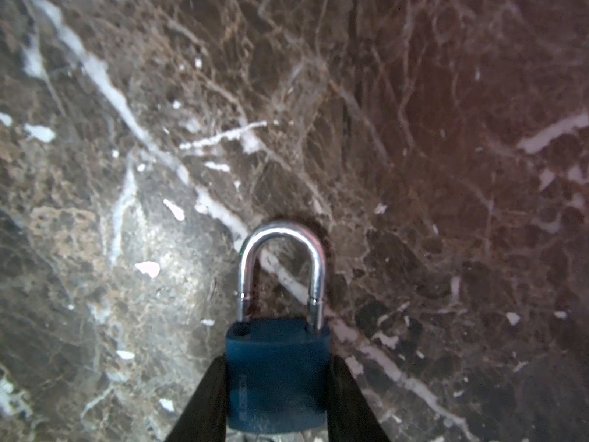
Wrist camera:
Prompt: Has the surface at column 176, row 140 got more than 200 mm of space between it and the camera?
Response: No.

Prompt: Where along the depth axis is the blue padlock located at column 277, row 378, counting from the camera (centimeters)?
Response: 8.1 cm.

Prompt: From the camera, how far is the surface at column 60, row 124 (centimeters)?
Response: 7.7 cm.

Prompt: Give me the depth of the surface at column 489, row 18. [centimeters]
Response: 8.9 cm.

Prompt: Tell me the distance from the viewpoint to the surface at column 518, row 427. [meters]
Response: 0.116 m.

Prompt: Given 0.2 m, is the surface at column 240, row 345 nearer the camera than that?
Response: Yes.

